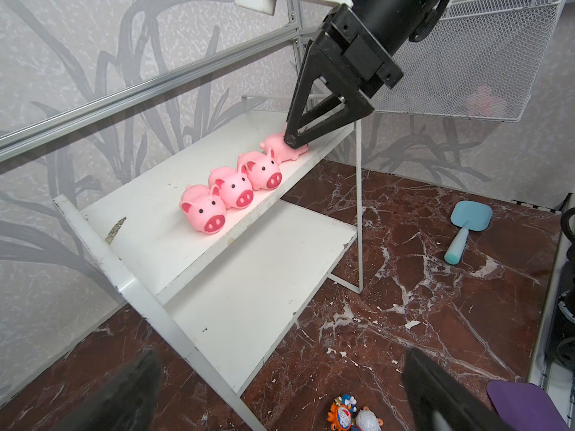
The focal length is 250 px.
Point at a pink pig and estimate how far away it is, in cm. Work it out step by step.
Pixel: (203, 207)
Edges: (202, 184), (202, 231)
Apparent size = 231 - 184 = 47 px
Physical size ≈ 3.7 cm
Distance = focal length · physical size / apparent size = 250 · 3.7 / 47 = 19.7 cm
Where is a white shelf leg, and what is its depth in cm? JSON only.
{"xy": [116, 272], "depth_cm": 15.4}
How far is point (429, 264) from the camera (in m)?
0.523
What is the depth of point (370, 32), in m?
0.187
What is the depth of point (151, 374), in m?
0.089
